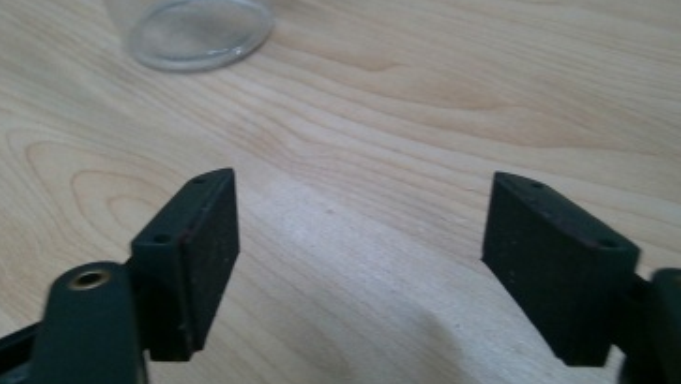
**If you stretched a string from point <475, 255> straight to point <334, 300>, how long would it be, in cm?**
4.9 centimeters

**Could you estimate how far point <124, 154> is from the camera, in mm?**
160 millimeters

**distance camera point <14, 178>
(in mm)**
152 millimeters

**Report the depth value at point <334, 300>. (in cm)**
12.6 centimeters

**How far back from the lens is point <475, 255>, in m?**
0.136 meters

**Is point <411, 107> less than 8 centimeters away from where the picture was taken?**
No

